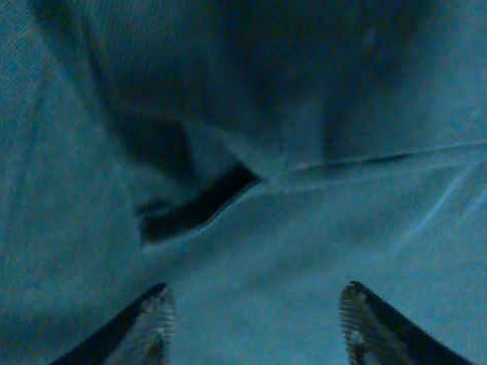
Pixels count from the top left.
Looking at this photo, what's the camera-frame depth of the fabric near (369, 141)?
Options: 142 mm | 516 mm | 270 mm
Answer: 142 mm
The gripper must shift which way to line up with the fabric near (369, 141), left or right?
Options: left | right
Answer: right
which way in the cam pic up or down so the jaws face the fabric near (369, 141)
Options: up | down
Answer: up
